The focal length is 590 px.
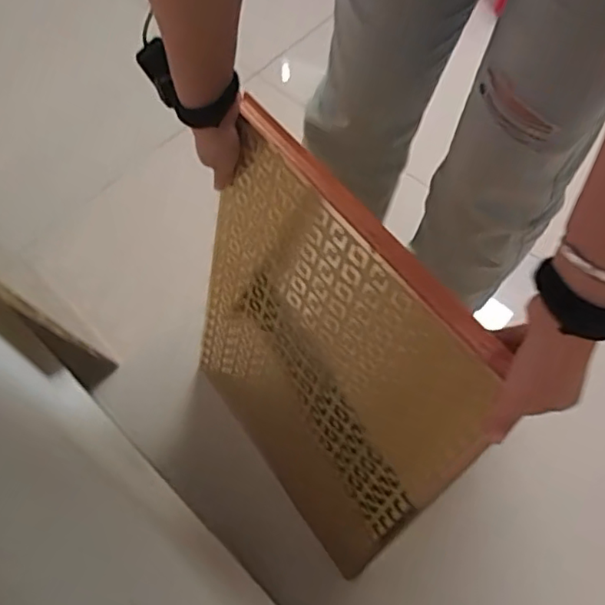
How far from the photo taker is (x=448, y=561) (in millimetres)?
1026

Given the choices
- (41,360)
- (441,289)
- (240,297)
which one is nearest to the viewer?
(441,289)

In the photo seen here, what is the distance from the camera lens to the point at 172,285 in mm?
1050

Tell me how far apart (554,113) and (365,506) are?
1.527 ft

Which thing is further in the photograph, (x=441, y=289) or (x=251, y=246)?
(x=251, y=246)

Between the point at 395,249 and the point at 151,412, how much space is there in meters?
0.60

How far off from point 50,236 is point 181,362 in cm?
47.5

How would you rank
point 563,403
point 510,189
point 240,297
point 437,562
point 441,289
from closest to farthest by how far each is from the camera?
point 563,403, point 441,289, point 510,189, point 240,297, point 437,562

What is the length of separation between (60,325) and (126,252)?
0.694 feet

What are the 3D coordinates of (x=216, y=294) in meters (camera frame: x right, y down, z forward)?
(-0.119, -0.011, 0.817)

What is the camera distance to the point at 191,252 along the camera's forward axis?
3.527 feet

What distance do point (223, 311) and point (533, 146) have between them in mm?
453

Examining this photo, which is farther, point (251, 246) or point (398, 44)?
point (251, 246)

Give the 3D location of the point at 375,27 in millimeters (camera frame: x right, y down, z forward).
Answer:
(72, -270, 582)

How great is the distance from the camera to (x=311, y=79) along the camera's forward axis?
51.88 inches

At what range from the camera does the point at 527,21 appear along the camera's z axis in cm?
52.8

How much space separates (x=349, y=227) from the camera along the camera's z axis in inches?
20.79

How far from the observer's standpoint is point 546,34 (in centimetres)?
51.4

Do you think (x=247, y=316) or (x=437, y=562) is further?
(x=437, y=562)

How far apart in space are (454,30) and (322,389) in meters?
0.40

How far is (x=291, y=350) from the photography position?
699 millimetres

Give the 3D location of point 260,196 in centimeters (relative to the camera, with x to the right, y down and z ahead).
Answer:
(-4.4, -11.1, 62.5)

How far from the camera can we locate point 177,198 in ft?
3.63
